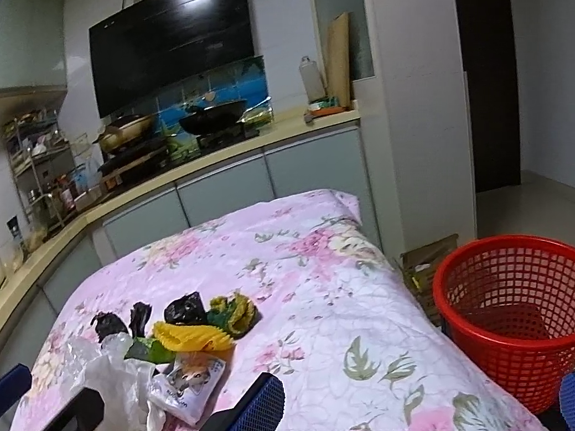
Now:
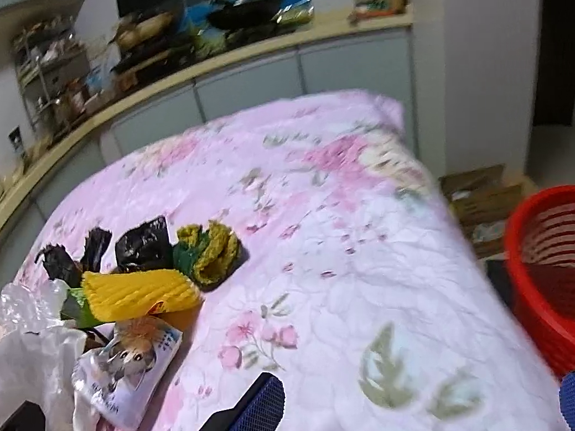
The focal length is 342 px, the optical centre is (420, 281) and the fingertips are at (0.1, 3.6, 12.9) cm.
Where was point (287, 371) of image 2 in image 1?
[299, 371]
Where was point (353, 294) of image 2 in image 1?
[335, 325]
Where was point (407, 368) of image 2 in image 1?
[370, 358]
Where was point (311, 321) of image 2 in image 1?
[311, 343]
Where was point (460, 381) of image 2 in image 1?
[401, 360]
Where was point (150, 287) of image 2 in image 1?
[202, 332]
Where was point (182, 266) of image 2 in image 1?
[217, 323]
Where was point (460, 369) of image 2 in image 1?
[401, 355]
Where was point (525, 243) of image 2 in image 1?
[451, 290]
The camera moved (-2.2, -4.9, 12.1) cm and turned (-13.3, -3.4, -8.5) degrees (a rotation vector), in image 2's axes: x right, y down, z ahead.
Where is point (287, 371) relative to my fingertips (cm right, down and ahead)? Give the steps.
Match in image 1: (299, 371)
Lens distortion: noticeable, but triangulation still works here
Corrected for the turn = (299, 371) rotated by (13.3, 3.4, 8.5) degrees = (319, 273)
Disparity in y = 273 − 371 = -98 px
Pixels from centre = 273 − 281 = -8 px
Depth = (focal length × move down − pixels from centre × move ahead) ÷ disparity = (342 × (-4.9) − (-8) × 12.1) ÷ (-98) = (-1675.8 − (-96.8)) ÷ (-98) = -1579 ÷ (-98) = 16.1 cm
Right of the camera ≈ -6.8 cm
Down from the camera ≈ 4.6 cm
From the fingertips = (right, down, depth) − fingertips = (-6.8, 4.6, 16.1) − (0.1, 3.6, 12.9) = (-6.9, 1.0, 3.2) cm
Between the fingers? no
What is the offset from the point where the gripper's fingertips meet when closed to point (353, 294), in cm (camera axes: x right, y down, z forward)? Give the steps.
Match in image 1: (335, 325)
Lens distortion: small
Corrected for the turn = (335, 325) rotated by (13.3, 3.4, 8.5) degrees = (357, 234)
Disparity in y = 234 − 294 = -60 px
Pixels from centre = 234 − 281 = -47 px
Depth = (focal length × move down − pixels from centre × move ahead) ÷ disparity = (342 × (-4.9) − (-47) × 12.1) ÷ (-60) = (-1675.8 − (-568.7)) ÷ (-60) = -1107.1 ÷ (-60) = 18.5 cm
Right of the camera = (x − centre x) × depth ÷ focal length = (353 − 420) × 18.5 ÷ 342 = -3.6 cm
Down from the camera = (y − centre y) × depth ÷ focal length = (294 − 281) × 18.5 ÷ 342 = 0.7 cm
From the fingertips = (right, down, depth) − fingertips = (-3.6, 0.7, 18.5) − (0.1, 3.6, 12.9) = (-3.7, -2.9, 5.6) cm
Between the fingers? no
